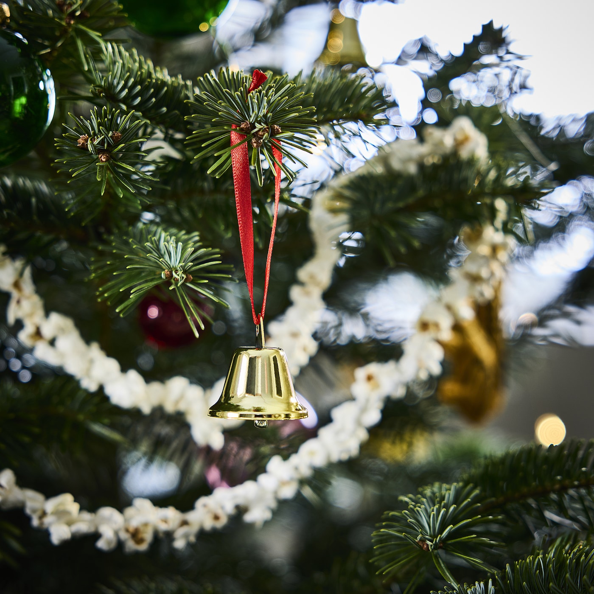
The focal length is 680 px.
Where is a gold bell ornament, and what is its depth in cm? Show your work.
Position in the image: (256, 364)
Opposite edges: (256, 70), (259, 426)
Apparent size = √((259 − 256)² + (426 − 70)²) = 356 px
Actual size ≈ 12.9 cm
Depth = focal length × actual size ÷ apparent size = 680 × 12.9 ÷ 356 = 24.6 cm
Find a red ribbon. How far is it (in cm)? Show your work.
Position in the image: (247, 203)
Opposite edges: (254, 70), (256, 325)
Apparent size = √((256 − 254)² + (325 − 70)²) = 255 px
Actual size ≈ 8.9 cm
Depth = focal length × actual size ÷ apparent size = 680 × 8.9 ÷ 255 = 23.7 cm
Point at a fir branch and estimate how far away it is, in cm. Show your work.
Position in the image: (425, 194)
Opposite edges: (336, 209), (544, 184)
Apparent size = √((544 − 336)² + (209 − 184)²) = 209 px
Actual size ≈ 9.2 cm
Depth = focal length × actual size ÷ apparent size = 680 × 9.2 ÷ 209 = 29.9 cm
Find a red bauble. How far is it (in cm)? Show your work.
Position in the image: (166, 322)
Opposite edges: (138, 307), (196, 338)
Apparent size = √((196 − 138)² + (338 − 307)²) = 66 px
Actual size ≈ 3.1 cm
Depth = focal length × actual size ÷ apparent size = 680 × 3.1 ÷ 66 = 31.9 cm
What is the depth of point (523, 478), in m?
0.272
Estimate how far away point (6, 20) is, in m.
0.240
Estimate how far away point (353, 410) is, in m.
0.311
